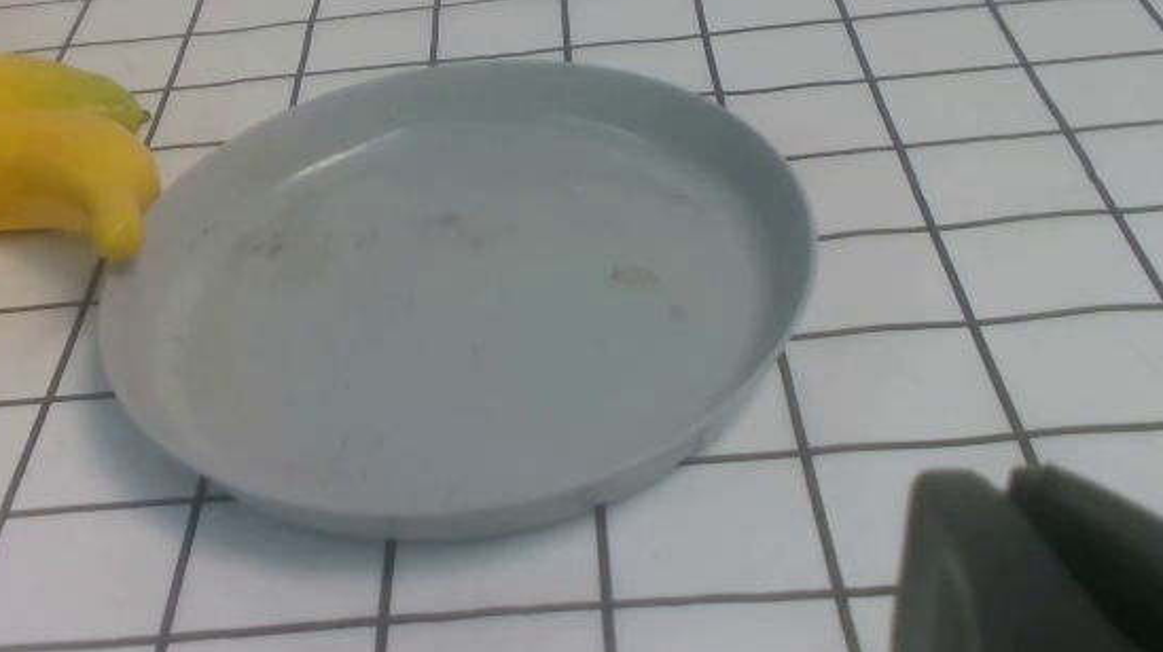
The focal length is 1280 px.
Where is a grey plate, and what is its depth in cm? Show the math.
Pixel: (460, 299)
Opposite edges: (105, 352), (813, 251)
Size in the image = √((813 − 105)² + (352 − 251)²) = 715 px
Physical size ≈ 18.6 cm
Depth = focal length × physical size / size in the image = 1280 × 18.6 / 715 = 33.3 cm
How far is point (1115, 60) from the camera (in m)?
0.412
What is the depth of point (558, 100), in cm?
41.3
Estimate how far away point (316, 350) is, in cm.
34.8
